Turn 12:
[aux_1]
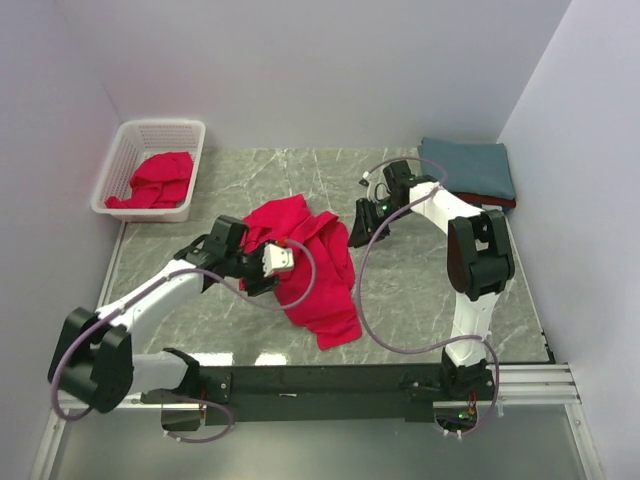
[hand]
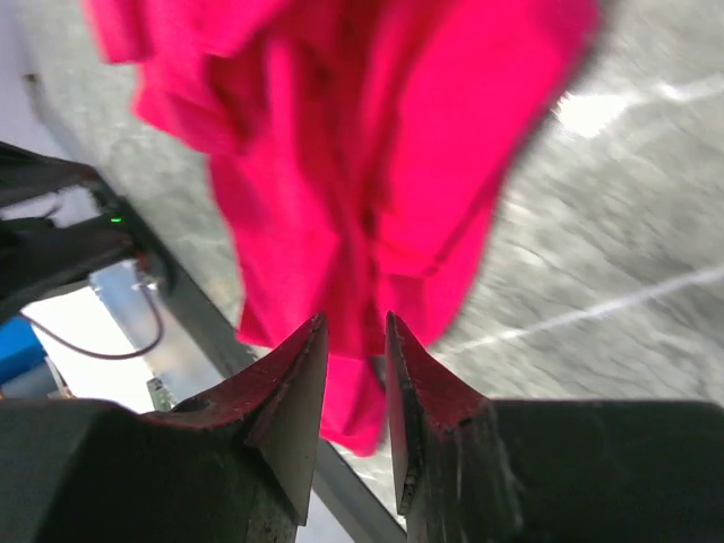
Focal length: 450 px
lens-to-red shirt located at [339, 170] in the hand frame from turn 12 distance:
195 mm
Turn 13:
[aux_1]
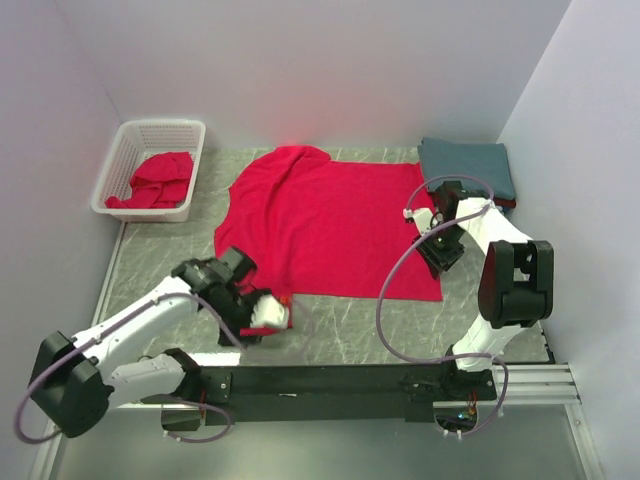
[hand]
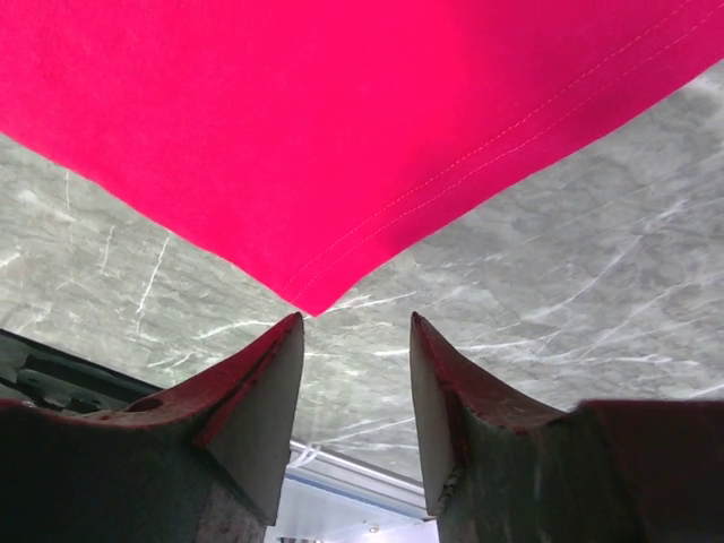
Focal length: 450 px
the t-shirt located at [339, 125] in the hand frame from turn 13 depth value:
149 mm
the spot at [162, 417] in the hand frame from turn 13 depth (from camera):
65 mm
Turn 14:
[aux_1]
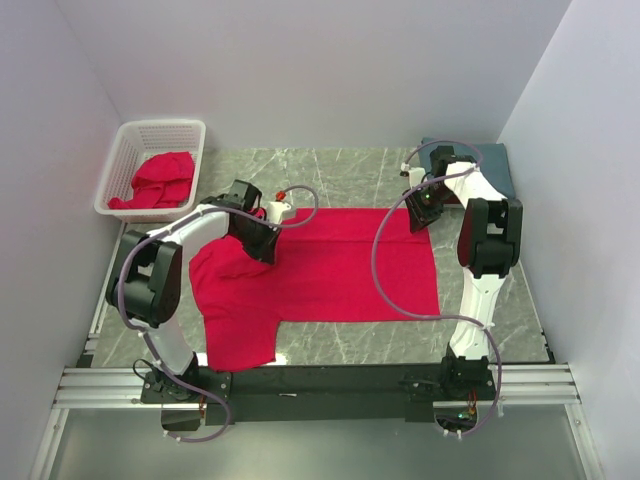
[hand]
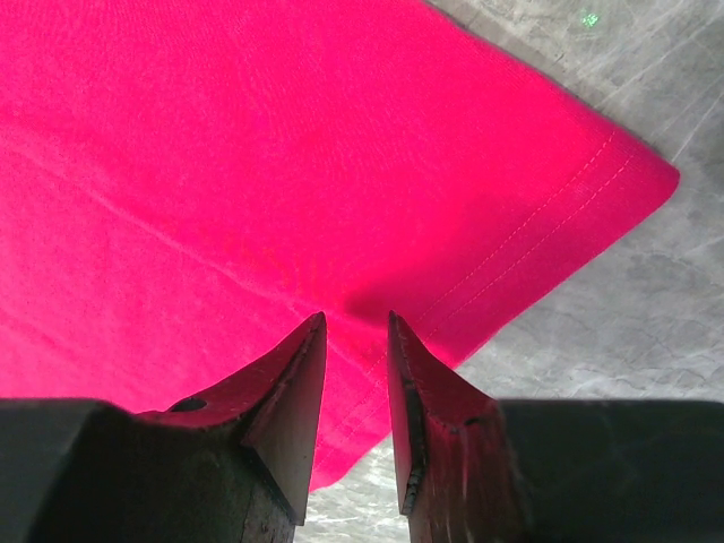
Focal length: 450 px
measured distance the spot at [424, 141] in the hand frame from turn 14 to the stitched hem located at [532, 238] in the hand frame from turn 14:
45 mm
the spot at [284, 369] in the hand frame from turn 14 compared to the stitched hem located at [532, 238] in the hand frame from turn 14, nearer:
the spot at [284, 369] in the hand frame from turn 14
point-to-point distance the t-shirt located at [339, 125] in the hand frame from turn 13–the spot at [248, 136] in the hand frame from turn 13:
33 mm
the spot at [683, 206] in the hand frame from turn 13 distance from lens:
161 mm
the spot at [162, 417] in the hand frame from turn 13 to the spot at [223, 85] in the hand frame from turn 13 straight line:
113 mm
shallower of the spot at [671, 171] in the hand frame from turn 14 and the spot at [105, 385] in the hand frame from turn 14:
the spot at [671, 171] in the hand frame from turn 14
